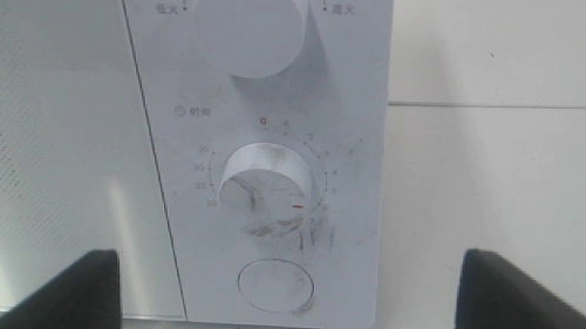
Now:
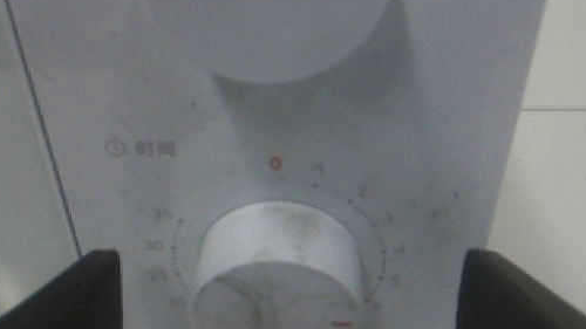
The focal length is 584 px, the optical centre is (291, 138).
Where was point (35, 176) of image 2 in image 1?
[138, 126]
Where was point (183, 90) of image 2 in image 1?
[215, 81]
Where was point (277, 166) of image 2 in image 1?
[264, 122]
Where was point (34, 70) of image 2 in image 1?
[141, 71]
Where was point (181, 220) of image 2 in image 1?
[213, 153]
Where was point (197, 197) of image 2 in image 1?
[222, 139]
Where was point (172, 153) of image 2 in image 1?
[209, 114]
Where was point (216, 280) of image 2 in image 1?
[230, 179]
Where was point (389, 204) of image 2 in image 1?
[325, 144]
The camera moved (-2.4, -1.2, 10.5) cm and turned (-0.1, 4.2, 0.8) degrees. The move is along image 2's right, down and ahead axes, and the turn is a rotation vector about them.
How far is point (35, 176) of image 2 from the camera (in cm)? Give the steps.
In image 1: (138, 126)
Lens distortion: small
Without the rotation = (138, 126) rotated by (0.1, -4.2, -0.8) degrees = (91, 127)
Parallax in x = 91 - 35 = 56 px
Pixels from centre = 91 - 291 = -200 px
Depth = (focal length * move right - pixels from centre * move ahead) / parallax = (584 * (-2.4) - (-200) * 10.5) / 56 = (-1401.6 - (-2100)) / 56 = 698.4 / 56 = 12.5 cm
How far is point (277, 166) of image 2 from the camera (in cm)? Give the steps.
In image 1: (264, 122)
Lens distortion: small
Without the rotation = (264, 122) rotated by (0.1, -4.2, -0.8) degrees = (221, 122)
Parallax in x = 221 - 277 = -56 px
Pixels from centre = 221 - 291 = -70 px
Depth = (focal length * move right - pixels from centre * move ahead) / parallax = (584 * (-2.4) - (-70) * 10.5) / (-56) = (-1401.6 - (-735)) / (-56) = -666.6 / (-56) = 11.9 cm
